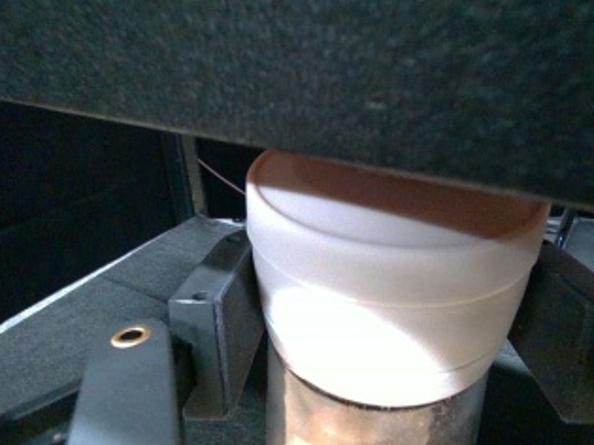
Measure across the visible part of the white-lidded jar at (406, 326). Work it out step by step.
True size ≈ 4.9 cm
Opposite edges: (262, 299), (501, 344)
Size in the image = √((501 − 262)² + (344 − 299)²) = 243 px
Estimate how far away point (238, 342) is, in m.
0.083
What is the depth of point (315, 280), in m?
0.069
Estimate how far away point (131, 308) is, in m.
0.507
